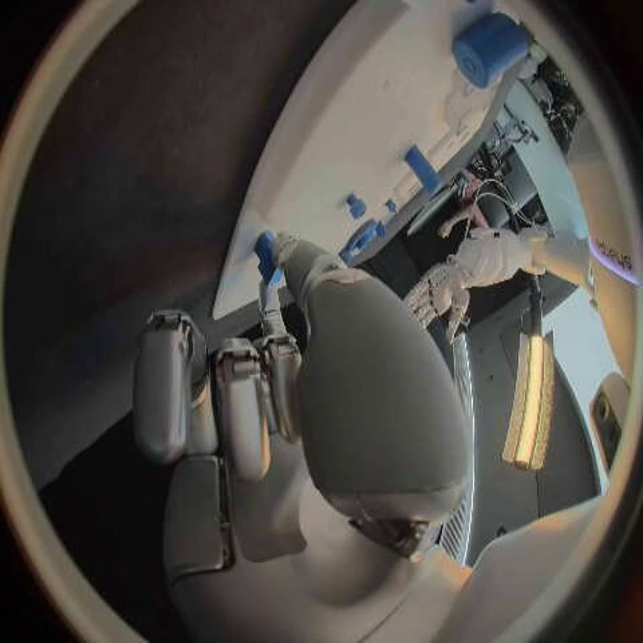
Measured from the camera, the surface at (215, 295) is 15 centimetres away.
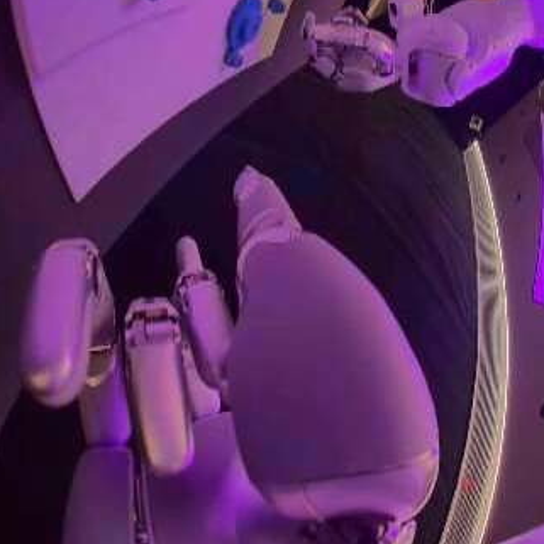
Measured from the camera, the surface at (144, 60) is 14 centimetres away.
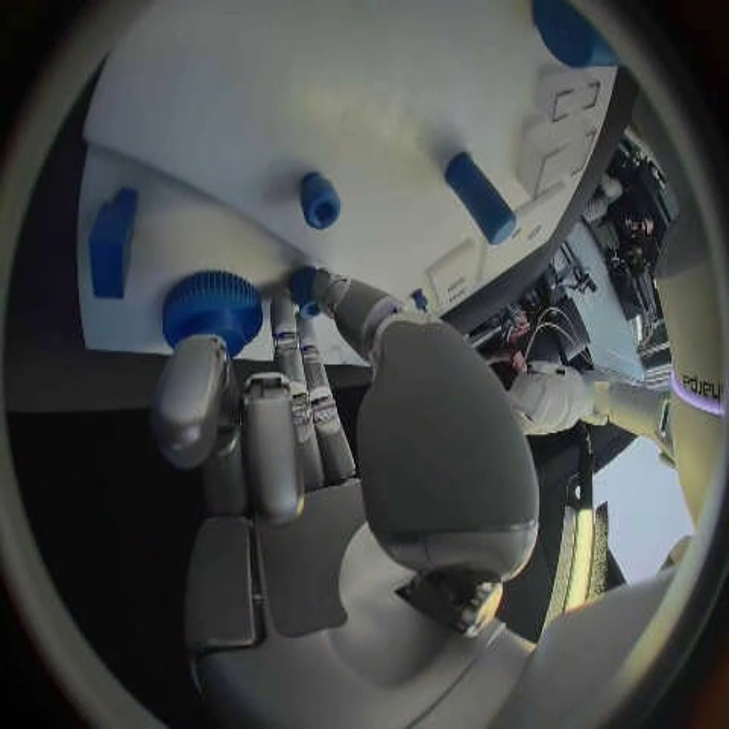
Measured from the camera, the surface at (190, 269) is 8 centimetres away.
